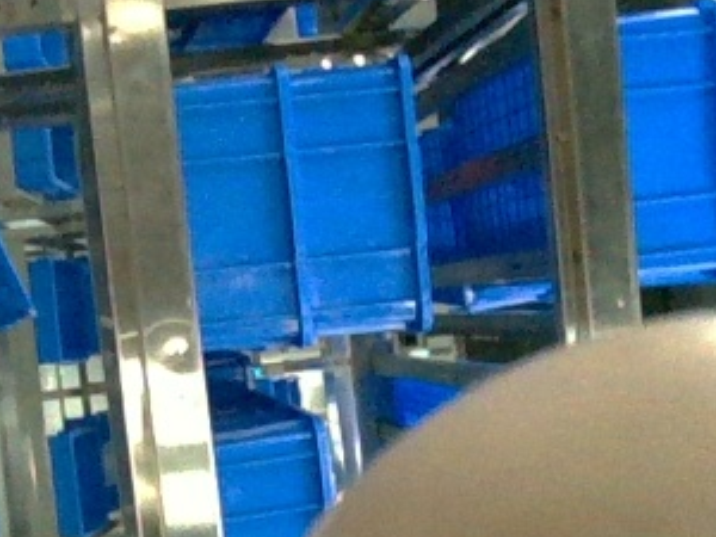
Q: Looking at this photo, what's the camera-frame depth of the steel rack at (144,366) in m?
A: 1.12
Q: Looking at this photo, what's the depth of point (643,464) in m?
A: 0.06
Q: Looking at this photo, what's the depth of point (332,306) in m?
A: 1.28
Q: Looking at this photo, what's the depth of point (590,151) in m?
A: 1.29
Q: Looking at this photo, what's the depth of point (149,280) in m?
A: 1.13
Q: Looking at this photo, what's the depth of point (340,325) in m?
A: 1.28
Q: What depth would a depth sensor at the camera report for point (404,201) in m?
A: 1.31
